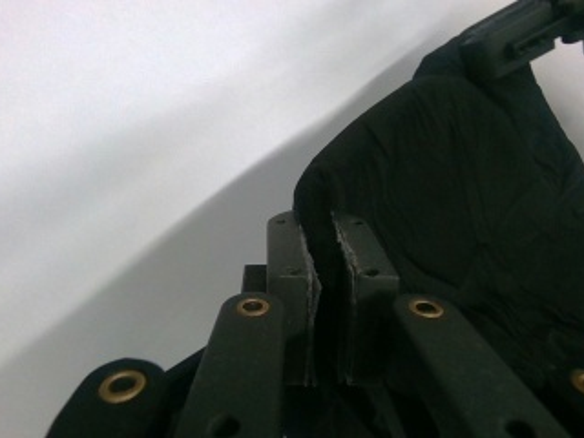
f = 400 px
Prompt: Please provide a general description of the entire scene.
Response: The photo shows a black gripper with brass-coloured fittings reaching towards a dark, wrinkled piece of fabric. The fabric lies on a plain white surface crossed by soft shadows. Part of another dark mechanical device is visible at the upper right.

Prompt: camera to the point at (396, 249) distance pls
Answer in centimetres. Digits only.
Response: 16.8

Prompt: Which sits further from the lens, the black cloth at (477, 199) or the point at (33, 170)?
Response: black cloth at (477, 199)

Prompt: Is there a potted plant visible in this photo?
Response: No, there is no potted plant visible in this photo.

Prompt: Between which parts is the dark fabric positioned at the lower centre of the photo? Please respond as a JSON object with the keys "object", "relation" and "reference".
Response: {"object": "dark fabric", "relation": "between", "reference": "gripper jaws"}

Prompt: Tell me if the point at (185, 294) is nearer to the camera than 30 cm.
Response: yes

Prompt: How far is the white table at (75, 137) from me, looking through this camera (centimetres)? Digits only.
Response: 16.6

